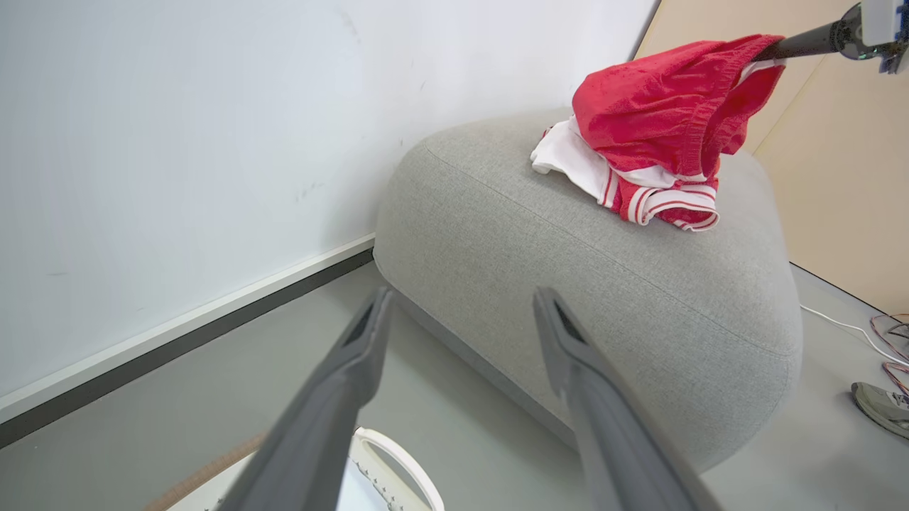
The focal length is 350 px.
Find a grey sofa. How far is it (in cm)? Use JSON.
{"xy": [675, 298], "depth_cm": 35.3}
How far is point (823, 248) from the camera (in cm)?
119.7
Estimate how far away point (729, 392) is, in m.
0.34
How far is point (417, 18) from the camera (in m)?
0.50
